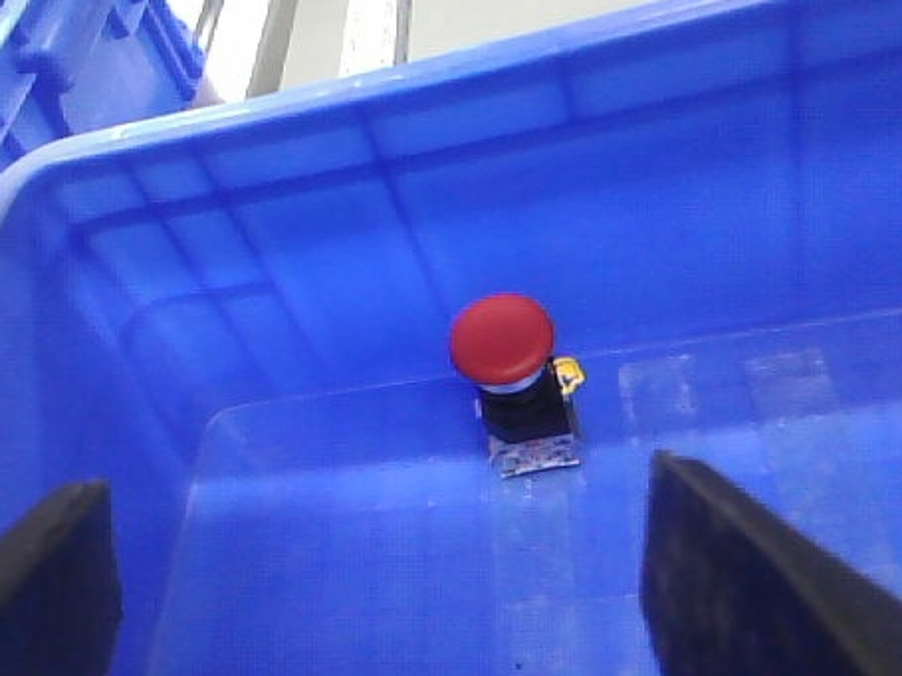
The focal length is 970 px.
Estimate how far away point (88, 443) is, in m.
0.379
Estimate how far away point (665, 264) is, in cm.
38.2
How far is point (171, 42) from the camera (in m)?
0.664
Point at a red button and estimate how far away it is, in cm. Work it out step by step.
Position in the image: (504, 336)
Opposite edges: (451, 339), (554, 339)
Span in pixels = 554 - 451 = 103 px
Actual span ≈ 3.7 cm
Depth = focal length × actual span / span in pixels = 970 × 3.7 / 103 = 34.8 cm
